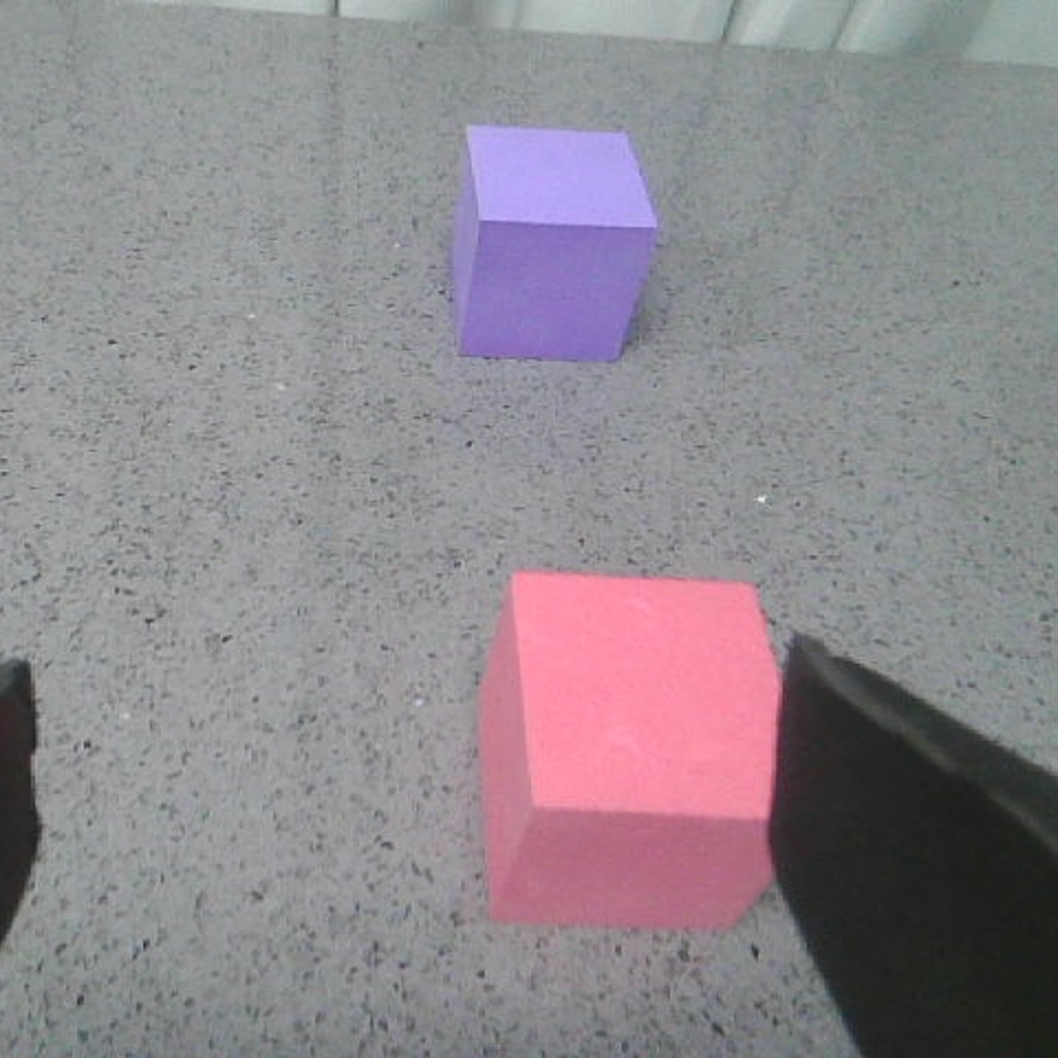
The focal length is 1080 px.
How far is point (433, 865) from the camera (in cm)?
27.0
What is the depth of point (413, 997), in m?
0.25
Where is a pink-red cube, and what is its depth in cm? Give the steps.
Location: (629, 693)
Opposite edges: (619, 924), (635, 578)
Size in pixels = sqrt((635 - 619)^2 + (924 - 578)^2) = 346 px
Physical size ≈ 8.2 cm
Distance = focal length * physical size / size in pixels = 1080 * 8.2 / 346 = 25.6 cm
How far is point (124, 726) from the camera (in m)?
0.29
